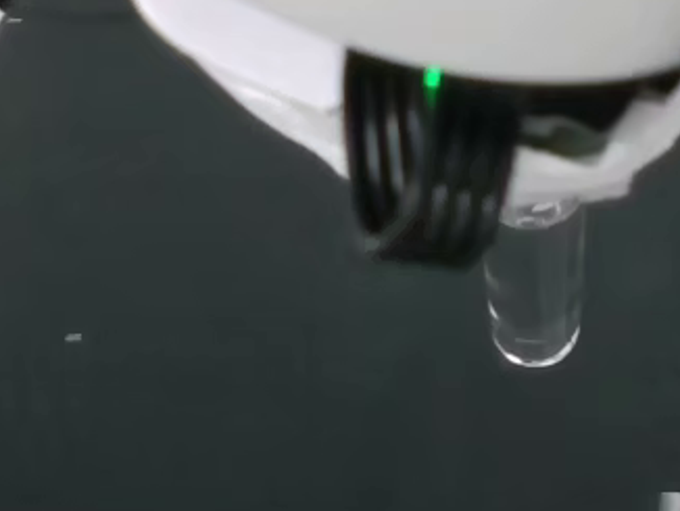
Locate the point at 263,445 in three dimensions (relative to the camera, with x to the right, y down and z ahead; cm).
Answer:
(-2.6, 6.5, 43.1)

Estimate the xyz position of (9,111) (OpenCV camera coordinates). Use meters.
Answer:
(-0.143, -0.062, 0.562)

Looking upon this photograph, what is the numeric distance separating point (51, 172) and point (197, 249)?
0.083 meters

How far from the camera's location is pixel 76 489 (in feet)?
1.423

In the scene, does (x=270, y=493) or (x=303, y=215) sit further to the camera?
(x=303, y=215)

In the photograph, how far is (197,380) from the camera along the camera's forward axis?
45.4cm

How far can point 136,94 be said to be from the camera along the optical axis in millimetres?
554

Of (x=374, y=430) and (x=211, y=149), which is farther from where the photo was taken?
(x=211, y=149)

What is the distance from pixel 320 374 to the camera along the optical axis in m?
0.445

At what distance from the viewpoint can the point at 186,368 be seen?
1.501 ft

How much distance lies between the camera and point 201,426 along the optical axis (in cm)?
44.0

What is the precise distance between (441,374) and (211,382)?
0.269ft

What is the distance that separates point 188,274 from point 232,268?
0.017 m

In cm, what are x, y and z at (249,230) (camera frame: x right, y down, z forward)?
(-3.5, -1.0, 49.4)

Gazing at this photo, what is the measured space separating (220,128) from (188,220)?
0.162 ft

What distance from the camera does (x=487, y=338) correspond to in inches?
17.42

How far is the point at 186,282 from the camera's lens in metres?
0.483

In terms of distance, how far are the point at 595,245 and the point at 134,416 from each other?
0.176 metres

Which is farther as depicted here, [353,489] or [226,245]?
[226,245]

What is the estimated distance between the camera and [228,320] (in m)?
0.468

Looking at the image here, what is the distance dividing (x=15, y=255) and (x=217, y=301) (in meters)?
0.091
